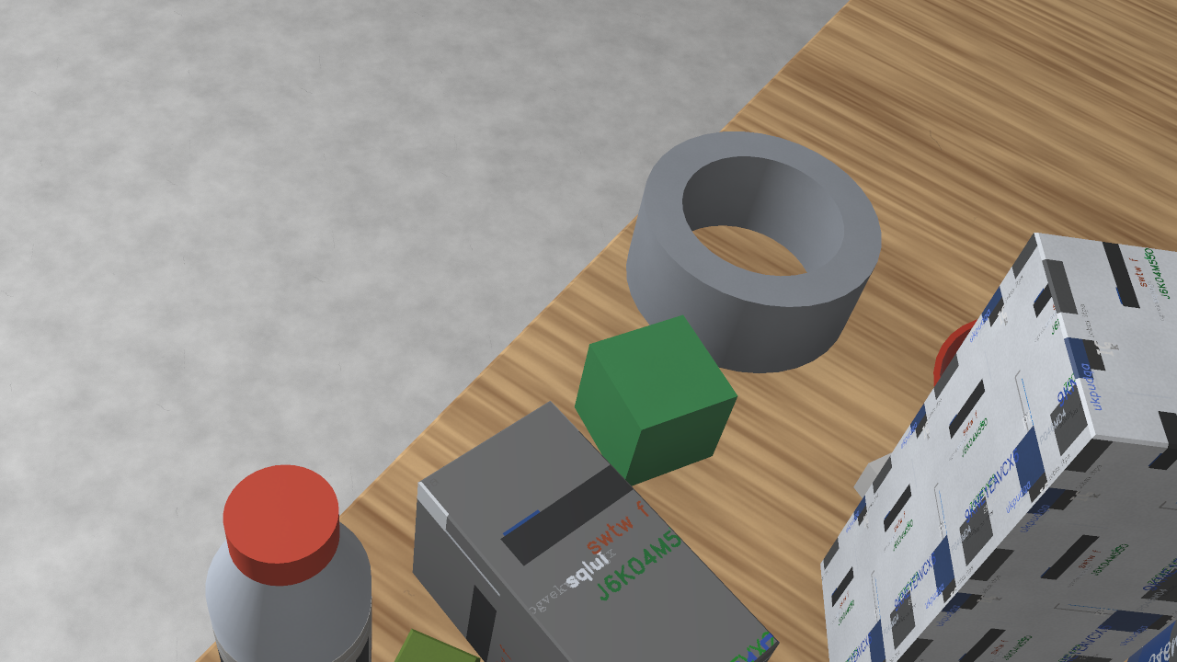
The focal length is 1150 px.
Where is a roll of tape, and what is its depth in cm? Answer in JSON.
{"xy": [770, 206], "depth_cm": 57.4}
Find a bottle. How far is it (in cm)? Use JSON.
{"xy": [289, 574], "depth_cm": 30.5}
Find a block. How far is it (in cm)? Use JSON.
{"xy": [654, 399], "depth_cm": 45.7}
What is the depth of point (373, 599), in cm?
43.6
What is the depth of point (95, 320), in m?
1.480
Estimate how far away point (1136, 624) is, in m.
0.352
